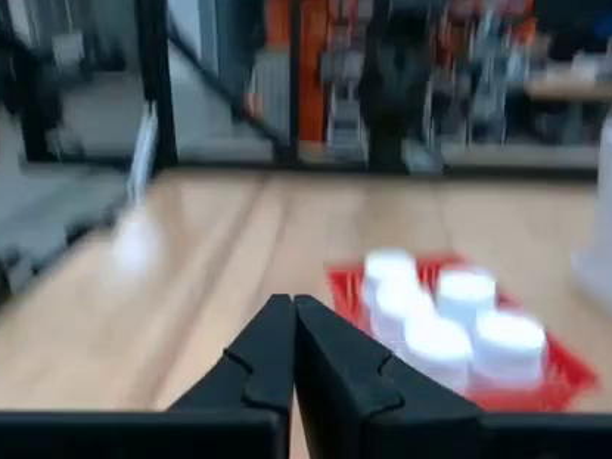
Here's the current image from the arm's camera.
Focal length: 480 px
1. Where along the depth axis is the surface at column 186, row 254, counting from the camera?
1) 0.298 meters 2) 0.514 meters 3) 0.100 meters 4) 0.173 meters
2
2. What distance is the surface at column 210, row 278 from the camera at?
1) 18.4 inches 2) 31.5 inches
1
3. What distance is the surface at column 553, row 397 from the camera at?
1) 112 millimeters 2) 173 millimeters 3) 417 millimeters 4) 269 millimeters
4
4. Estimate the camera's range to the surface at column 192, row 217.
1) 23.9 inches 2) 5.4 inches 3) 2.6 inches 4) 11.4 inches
1
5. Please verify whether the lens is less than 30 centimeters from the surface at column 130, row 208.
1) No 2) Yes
1
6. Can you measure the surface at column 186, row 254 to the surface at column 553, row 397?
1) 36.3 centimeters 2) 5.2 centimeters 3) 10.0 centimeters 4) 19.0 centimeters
1
